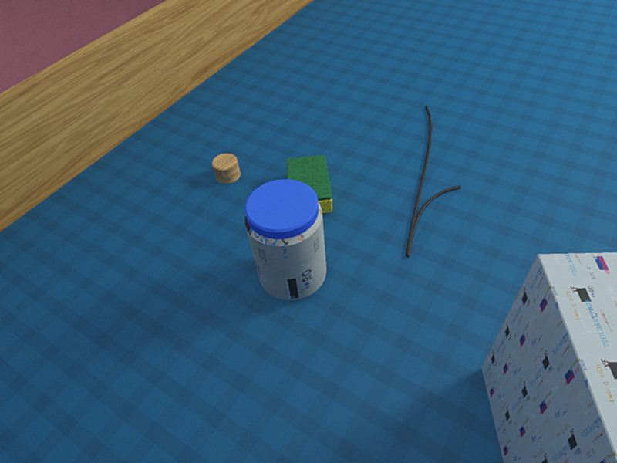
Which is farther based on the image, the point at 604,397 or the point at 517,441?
the point at 517,441

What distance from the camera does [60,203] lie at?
0.691 metres

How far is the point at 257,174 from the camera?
703mm

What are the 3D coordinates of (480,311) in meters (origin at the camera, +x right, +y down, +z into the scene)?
(0.197, 0.091, 0.519)

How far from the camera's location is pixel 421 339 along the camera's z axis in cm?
50.1

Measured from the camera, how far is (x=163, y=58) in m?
0.810

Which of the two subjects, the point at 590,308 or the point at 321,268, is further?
the point at 321,268

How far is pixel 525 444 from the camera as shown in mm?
363

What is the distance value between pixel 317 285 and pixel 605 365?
0.317 m

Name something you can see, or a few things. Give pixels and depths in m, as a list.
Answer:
- cylinder [226, 168]: 0.670 m
- jar [287, 238]: 0.464 m

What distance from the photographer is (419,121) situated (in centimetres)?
76.0

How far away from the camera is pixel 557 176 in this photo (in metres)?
0.652

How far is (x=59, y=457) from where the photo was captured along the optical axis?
0.447m

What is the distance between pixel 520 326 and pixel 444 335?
0.142 metres

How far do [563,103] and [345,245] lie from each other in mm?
476

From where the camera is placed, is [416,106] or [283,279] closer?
[283,279]

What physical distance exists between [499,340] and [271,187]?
0.893 feet

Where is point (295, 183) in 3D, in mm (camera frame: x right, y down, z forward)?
(-14, -53, 495)
